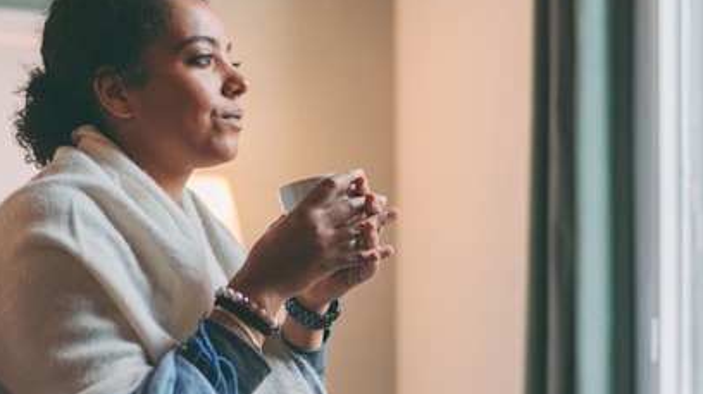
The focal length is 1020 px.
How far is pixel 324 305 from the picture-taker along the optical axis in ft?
4.14

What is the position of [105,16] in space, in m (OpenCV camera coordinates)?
(-0.28, -0.20, 1.18)

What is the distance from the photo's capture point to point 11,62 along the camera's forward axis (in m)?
2.73

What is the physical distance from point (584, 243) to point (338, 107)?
4.35 feet

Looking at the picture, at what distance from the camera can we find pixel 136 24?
3.88 ft

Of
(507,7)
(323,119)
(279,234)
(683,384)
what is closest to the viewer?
(279,234)

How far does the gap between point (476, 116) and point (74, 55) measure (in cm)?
156

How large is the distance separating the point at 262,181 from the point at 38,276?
2.02 m

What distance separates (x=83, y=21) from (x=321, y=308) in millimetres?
437

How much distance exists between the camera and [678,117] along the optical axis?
1.93 metres

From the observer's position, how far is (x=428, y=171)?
2.91 metres

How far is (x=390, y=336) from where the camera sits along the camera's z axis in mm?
3121

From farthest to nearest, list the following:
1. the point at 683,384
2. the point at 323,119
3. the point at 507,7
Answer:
the point at 323,119 > the point at 507,7 > the point at 683,384

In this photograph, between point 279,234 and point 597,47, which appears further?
point 597,47

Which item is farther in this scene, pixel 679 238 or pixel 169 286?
pixel 679 238

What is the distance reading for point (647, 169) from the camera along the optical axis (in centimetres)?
193

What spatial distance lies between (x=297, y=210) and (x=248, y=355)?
165 mm

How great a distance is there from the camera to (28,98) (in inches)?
49.9

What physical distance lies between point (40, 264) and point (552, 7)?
4.32 feet

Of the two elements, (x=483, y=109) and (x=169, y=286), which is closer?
(x=169, y=286)

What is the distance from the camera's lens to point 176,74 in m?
1.18

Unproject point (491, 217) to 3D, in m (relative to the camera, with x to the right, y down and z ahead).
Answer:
(0.35, 0.05, 2.52)

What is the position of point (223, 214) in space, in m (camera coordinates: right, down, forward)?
(-0.33, 0.05, 2.68)
